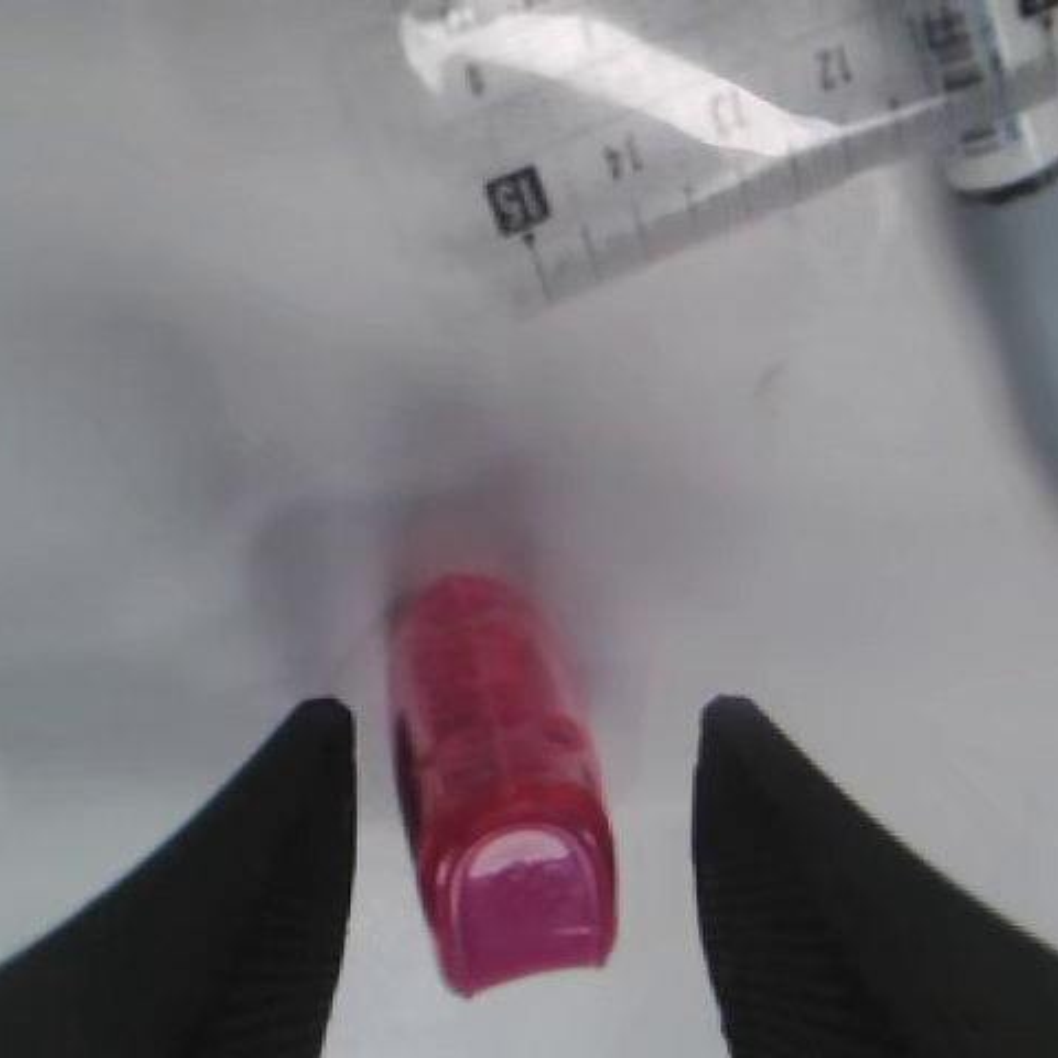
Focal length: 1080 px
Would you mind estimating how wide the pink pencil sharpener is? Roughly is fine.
2cm.
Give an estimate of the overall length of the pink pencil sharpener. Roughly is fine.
4cm.
